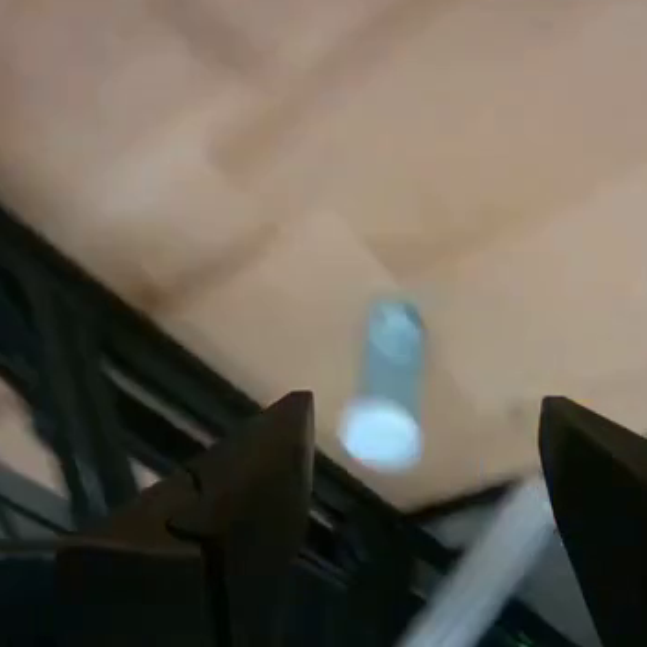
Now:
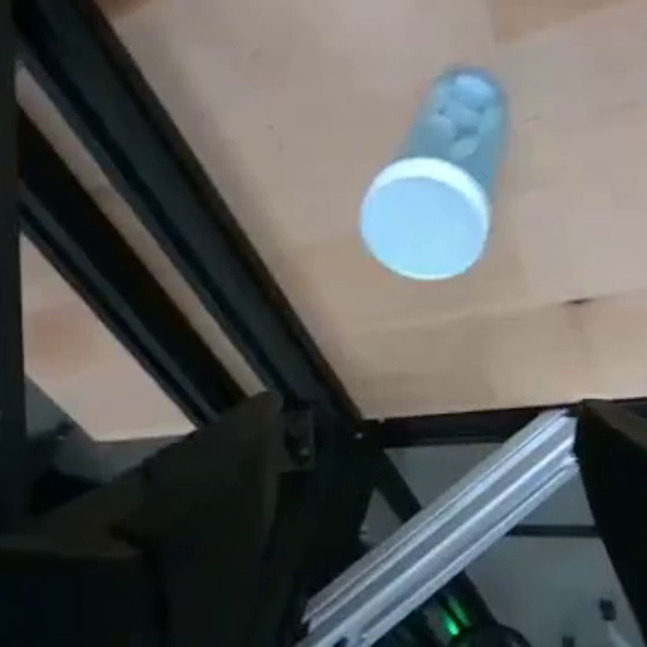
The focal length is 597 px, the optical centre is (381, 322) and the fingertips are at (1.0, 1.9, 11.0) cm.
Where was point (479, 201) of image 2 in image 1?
[407, 425]
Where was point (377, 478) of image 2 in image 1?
[415, 549]
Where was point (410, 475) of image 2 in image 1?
[441, 536]
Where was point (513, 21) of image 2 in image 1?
[399, 269]
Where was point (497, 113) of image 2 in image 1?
[413, 328]
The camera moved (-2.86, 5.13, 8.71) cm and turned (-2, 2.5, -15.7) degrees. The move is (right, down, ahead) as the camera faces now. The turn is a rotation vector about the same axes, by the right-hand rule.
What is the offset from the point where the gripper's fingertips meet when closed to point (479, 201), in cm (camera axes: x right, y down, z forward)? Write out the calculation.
Match in image 1: (407, 425)
Lens distortion: small
With the camera's turn undone = (407, 425) rotated by (2, -2.5, 15.7) degrees = (355, 404)
Shift in y = 404 - 201 = 203 px
Pixels from centre = 404 - 322 = 82 px
Depth = (focal length * move down - pixels from centre * move ahead) / shift = (597 * 5.13 - 82 * 8.71) / 203 = (3062.61 - 714.22) / 203 = 2348.39 / 203 = 11.6 cm
Right of the camera = (x - centre x) * depth / focal length = (479 - 381) * 11.6 / 597 = 1.9 cm
Down from the camera = (y - centre y) * depth / focal length = (201 - 322) * 11.6 / 597 = -2.4 cm
From the fingertips = (right, down, depth) - fingertips = (1.9, -2.4, 11.6) - (1.0, 1.9, 11.0) = (0.9, -4.3, 0.6) cm
Between the fingers? no
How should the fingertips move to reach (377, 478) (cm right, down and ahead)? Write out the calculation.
Match in image 1: (415, 549)
Lens distortion: small
With the camera's turn undone = (415, 549) rotated by (2, -2.5, 15.7) degrees = (330, 523)
Shift in x = 330 - 377 = -47 px
Pixels from centre = 330 - 381 = -51 px
Depth = (focal length * move right - pixels from centre * move ahead) / shift = (597 * (-2.86) - (-51) * 8.71) / (-47) = (-1707.42 - (-444.21)) / (-47) = -1263.21 / (-47) = 26.9 cm
Right of the camera = (x - centre x) * depth / focal length = (377 - 381) * 26.9 / 597 = -0.2 cm
Down from the camera = (y - centre y) * depth / focal length = (478 - 322) * 26.9 / 597 = 7.0 cm
From the fingertips = (right, down, depth) - fingertips = (-0.2, 7.0, 26.9) - (1.0, 1.9, 11.0) = (-1.2, 5.1, 15.9) cm
Between the fingers? no
